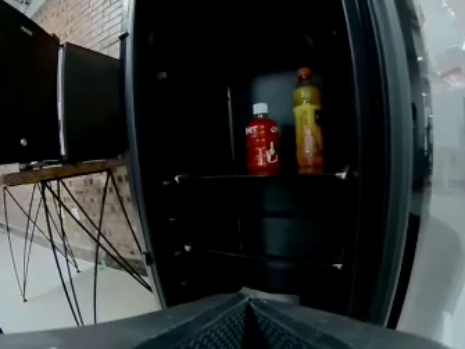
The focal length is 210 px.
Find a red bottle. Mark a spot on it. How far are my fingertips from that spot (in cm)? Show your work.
Where the fingertips would meet: at (242, 289), depth ≈ 10.7 cm
Red bottle: at (261, 141), depth ≈ 41.2 cm
Forward = object depth - fingertip depth = 41.2 - 10.7 = 30.5 cm
Right of the fingertips ≈ 1.8 cm
Down from the fingertips ≈ -15.2 cm
Straight-line distance = √(forward² + right² + down²) = √(30.5² + 1.8² + (-15.2)²) = 34.1 cm
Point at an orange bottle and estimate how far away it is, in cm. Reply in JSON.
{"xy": [306, 124], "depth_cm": 41.1}
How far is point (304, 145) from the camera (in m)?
0.420
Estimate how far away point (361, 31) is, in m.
0.164
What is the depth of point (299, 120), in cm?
41.7
